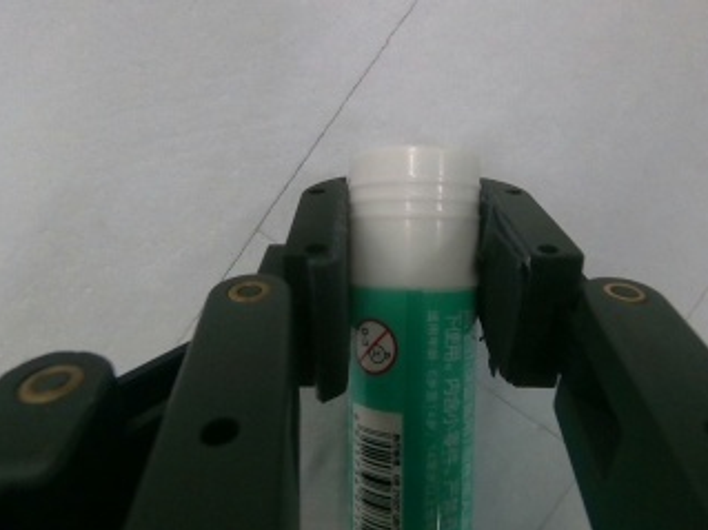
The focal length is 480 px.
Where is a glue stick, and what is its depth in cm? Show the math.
Pixel: (411, 182)
Edges: (354, 339), (473, 339)
Size in pixels = 473 - 354 = 119 px
Actual size ≈ 2.0 cm
Depth = focal length · actual size / size in pixels = 480 · 2.0 / 119 = 8.1 cm
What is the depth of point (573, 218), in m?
0.108
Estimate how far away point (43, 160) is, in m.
0.107
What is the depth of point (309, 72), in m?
0.107
